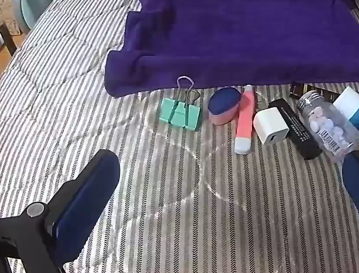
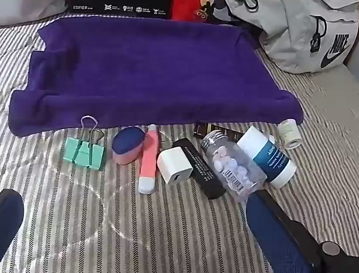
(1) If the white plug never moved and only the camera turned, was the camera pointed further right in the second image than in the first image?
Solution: Yes.
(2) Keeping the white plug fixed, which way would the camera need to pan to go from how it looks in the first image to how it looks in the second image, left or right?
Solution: Right.
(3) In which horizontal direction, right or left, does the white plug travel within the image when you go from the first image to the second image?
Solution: Left.
